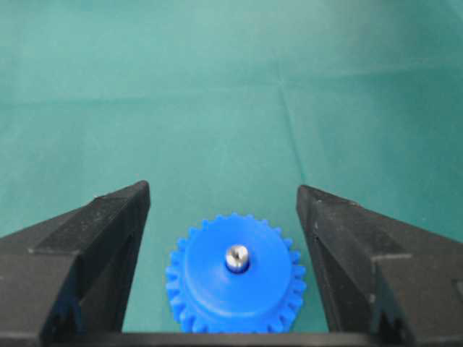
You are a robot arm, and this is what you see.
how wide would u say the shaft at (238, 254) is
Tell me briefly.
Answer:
That'd be about 1.3cm.
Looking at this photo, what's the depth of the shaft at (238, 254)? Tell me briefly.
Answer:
I'd say 25.1cm.
